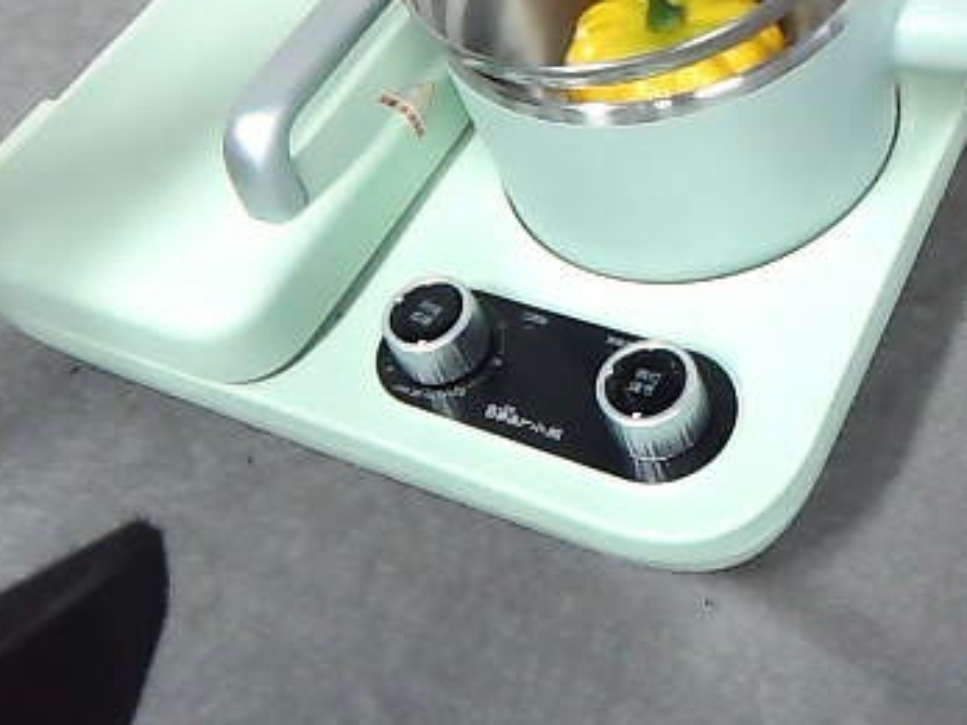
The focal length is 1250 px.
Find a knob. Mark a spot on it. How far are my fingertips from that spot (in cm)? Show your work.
Where the fingertips would meet: at (637, 560), depth ≈ 12.3 cm
Knob: at (650, 388), depth ≈ 39.3 cm
Ahead = object depth - fingertip depth = 39.3 - 12.3 = 27.0 cm
Right of the fingertips ≈ 0.6 cm
Down from the fingertips ≈ 1.1 cm
Distance = sqrt(ahead^2 + right^2 + down^2) = sqrt(27.0^2 + 0.6^2 + 1.1^2) = 27.0 cm
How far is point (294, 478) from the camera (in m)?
0.491
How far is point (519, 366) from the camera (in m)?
0.430
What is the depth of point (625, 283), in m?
0.447
